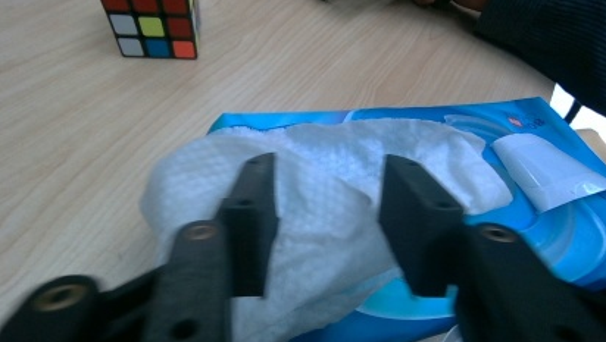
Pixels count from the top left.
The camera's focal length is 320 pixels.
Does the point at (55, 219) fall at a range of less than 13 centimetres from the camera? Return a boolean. False
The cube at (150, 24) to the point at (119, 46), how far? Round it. 3 centimetres
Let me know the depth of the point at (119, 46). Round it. 23 centimetres
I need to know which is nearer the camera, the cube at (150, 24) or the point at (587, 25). The cube at (150, 24)
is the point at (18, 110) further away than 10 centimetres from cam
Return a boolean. True
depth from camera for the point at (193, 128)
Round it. 22 centimetres
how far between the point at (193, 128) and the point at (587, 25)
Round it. 35 centimetres
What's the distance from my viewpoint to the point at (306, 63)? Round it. 27 centimetres
